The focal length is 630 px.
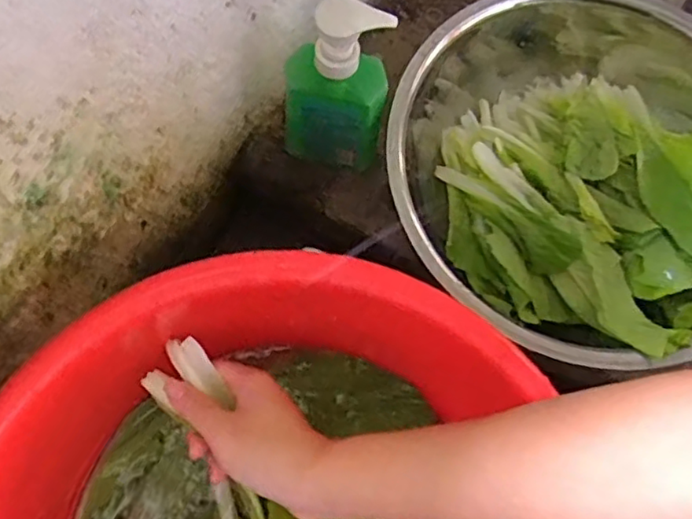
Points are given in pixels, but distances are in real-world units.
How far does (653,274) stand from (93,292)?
1.553ft

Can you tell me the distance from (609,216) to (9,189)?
465 mm

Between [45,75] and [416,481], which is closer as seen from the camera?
[45,75]

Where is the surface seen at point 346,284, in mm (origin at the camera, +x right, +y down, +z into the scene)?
(0, 13, 371)

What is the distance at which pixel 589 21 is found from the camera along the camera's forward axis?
1.965 feet

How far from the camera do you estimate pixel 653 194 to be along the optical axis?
558mm

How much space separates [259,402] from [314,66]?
0.873 feet

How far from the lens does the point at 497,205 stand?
575mm

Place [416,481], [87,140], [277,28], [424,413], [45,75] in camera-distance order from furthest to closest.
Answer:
1. [277,28]
2. [424,413]
3. [87,140]
4. [416,481]
5. [45,75]

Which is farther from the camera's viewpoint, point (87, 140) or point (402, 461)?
point (87, 140)

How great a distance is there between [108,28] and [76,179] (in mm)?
102

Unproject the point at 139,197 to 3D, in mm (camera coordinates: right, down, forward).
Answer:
(-161, -48, 476)

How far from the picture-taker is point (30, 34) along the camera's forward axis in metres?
0.274

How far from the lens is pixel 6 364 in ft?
1.395

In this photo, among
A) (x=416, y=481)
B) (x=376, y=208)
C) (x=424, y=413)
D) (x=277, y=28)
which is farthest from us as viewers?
(x=376, y=208)

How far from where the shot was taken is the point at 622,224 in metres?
0.549

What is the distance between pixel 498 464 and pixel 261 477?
0.129m

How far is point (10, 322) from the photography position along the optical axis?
0.408 metres

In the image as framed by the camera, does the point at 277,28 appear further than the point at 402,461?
Yes

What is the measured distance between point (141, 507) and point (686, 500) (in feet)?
1.135

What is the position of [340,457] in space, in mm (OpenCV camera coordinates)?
(-4, 105, 350)

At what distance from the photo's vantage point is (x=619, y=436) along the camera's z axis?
0.964 ft

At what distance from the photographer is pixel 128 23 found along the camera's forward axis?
0.337 meters
